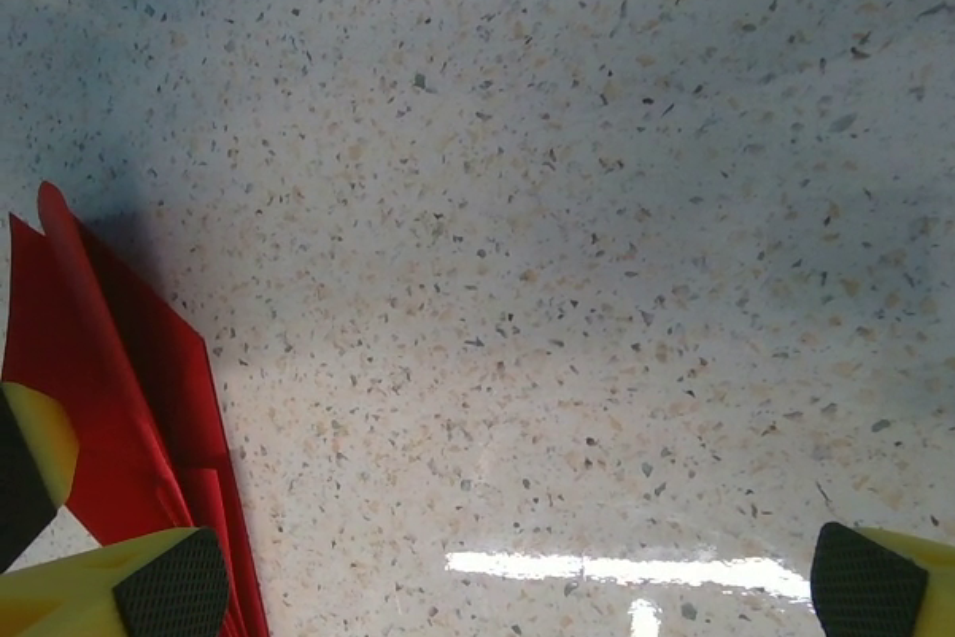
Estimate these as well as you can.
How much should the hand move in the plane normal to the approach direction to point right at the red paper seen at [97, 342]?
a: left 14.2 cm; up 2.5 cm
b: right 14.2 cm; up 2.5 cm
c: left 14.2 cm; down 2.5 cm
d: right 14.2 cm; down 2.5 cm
c: left 14.2 cm; down 2.5 cm
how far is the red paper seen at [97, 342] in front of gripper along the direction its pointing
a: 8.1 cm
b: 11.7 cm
b: 11.7 cm
